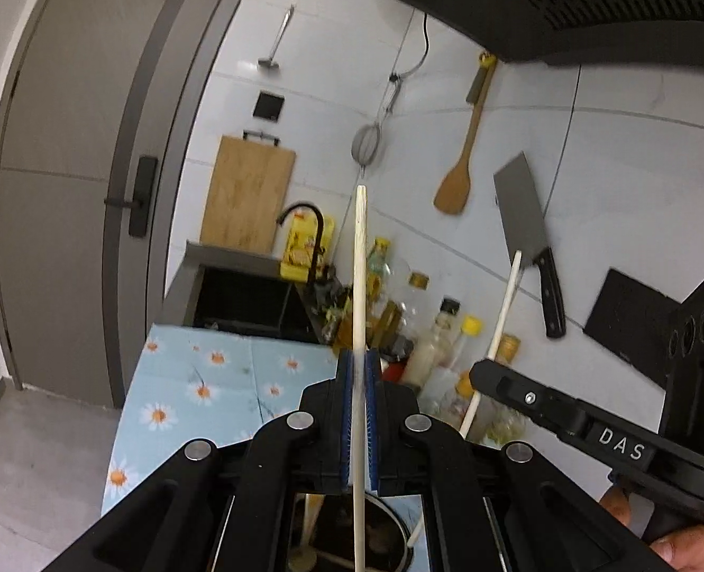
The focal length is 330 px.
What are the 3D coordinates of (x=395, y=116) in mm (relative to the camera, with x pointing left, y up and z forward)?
(-133, 522, 909)

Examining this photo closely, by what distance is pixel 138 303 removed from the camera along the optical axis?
1.049 metres

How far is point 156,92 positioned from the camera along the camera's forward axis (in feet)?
2.593

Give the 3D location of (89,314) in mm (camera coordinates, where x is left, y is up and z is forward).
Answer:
(1047, -119, 986)

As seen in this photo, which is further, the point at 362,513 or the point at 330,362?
the point at 330,362

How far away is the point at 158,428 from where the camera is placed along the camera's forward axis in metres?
0.378

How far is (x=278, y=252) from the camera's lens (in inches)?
44.35

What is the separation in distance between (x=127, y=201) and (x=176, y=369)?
2.398 ft

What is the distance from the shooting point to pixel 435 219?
67.1 centimetres

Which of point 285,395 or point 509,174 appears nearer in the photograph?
point 509,174

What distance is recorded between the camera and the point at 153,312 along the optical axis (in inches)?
42.46

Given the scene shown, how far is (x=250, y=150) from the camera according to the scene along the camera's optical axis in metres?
0.951

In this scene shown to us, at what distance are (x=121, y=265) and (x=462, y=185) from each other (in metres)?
1.130

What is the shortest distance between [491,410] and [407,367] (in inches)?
7.63

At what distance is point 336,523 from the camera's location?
8.95 inches

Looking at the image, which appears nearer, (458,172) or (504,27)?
(504,27)

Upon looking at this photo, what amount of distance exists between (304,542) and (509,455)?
0.801 ft
